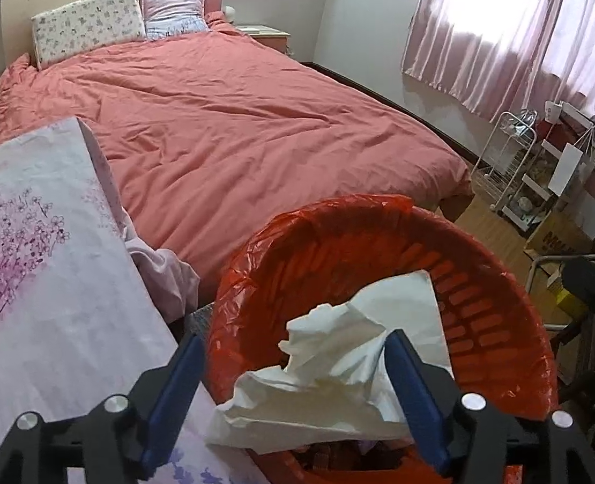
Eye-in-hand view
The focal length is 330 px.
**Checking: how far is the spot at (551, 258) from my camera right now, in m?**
Roughly 1.375m.

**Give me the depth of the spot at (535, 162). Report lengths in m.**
Roughly 1.505m.

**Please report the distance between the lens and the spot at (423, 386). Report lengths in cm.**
Roughly 8.0cm.

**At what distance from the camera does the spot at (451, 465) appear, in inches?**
Roughly 2.2in.

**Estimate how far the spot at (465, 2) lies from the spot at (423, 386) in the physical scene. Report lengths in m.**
Roughly 2.480m.

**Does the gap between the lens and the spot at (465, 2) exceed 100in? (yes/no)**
No.

